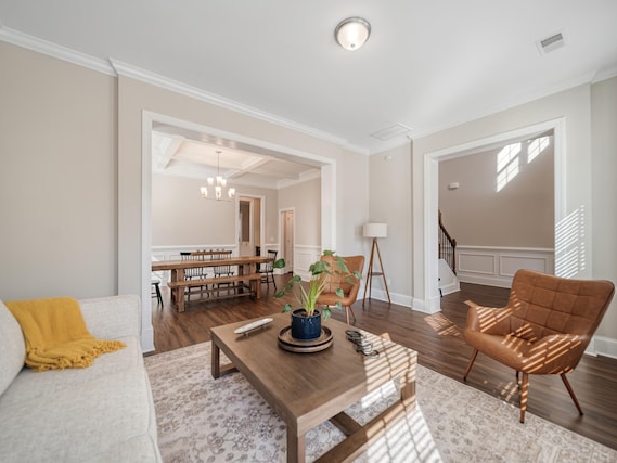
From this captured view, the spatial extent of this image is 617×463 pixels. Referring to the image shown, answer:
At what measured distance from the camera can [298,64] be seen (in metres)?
2.48

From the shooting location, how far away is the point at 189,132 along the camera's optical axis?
9.89 ft

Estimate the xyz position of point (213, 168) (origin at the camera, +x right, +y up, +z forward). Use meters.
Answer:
(-2.41, 1.60, 6.62)

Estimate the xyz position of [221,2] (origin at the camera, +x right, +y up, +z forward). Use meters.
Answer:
(-0.61, 1.63, 1.84)

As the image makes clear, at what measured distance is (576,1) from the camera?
172cm

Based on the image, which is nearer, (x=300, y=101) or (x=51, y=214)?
(x=51, y=214)

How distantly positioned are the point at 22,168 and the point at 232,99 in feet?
6.71

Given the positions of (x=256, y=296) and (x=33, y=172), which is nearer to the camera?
(x=33, y=172)

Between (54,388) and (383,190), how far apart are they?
4468 millimetres

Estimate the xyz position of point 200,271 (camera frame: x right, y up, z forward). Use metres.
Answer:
(-1.99, -0.74, 4.82)

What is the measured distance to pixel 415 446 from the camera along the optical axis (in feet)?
4.65

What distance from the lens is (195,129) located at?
297 cm

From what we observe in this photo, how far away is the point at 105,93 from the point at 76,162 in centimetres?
74

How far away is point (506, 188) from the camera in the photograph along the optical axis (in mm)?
5688

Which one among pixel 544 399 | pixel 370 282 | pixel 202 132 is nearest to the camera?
pixel 544 399

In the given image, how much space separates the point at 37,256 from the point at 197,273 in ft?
8.28

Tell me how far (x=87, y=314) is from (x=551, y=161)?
756 centimetres

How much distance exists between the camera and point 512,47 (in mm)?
2146

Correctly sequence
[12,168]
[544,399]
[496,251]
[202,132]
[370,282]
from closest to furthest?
[544,399]
[12,168]
[202,132]
[370,282]
[496,251]

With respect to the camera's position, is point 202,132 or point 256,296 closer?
point 202,132

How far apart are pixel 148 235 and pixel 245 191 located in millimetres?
5089

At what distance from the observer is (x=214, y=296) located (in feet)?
16.5

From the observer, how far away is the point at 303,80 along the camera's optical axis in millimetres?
2744
